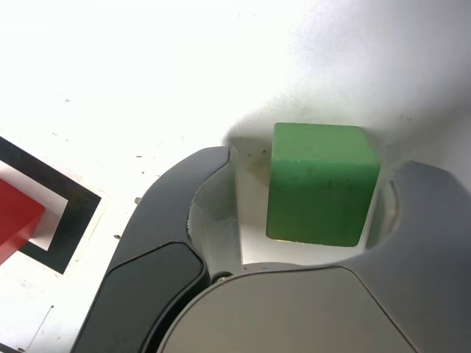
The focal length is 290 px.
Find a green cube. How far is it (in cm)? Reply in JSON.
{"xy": [320, 184], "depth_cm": 10.5}
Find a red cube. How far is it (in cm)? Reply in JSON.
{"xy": [15, 216], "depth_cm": 17.9}
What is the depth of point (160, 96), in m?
0.143
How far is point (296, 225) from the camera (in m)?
0.114
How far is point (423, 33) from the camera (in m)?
0.112
